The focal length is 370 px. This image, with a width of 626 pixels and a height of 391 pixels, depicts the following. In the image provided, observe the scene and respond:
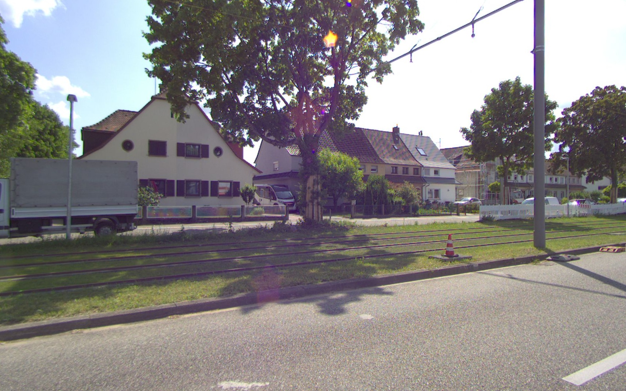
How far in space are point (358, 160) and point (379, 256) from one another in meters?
33.9

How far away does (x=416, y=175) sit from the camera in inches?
1860

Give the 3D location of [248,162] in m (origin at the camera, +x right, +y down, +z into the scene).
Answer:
(-5.45, -2.64, 30.49)

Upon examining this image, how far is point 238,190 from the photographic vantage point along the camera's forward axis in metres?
28.8

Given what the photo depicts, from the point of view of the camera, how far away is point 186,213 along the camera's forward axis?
22.1 m

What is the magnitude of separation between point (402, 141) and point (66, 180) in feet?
145

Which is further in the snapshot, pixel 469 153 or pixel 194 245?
pixel 469 153

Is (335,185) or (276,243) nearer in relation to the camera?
(276,243)

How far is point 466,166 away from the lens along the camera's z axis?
53.4 meters

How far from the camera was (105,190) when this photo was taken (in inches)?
507

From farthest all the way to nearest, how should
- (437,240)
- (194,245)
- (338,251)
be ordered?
(437,240)
(194,245)
(338,251)

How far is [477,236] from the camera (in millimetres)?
14155

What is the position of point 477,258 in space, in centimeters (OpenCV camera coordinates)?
(381, 139, 860)

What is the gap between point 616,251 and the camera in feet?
34.6

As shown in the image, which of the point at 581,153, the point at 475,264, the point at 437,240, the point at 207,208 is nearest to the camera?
the point at 475,264

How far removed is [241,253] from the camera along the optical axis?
9.73 m

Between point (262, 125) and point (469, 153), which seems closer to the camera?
point (262, 125)

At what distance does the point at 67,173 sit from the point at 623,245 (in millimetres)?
17688

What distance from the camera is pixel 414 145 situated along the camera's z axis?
51.0 metres

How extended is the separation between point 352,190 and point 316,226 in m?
20.9

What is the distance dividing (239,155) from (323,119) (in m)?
13.3

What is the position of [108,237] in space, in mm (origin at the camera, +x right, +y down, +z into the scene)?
(-6489, 1268, 11427)

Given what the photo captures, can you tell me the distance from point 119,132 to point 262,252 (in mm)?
20797
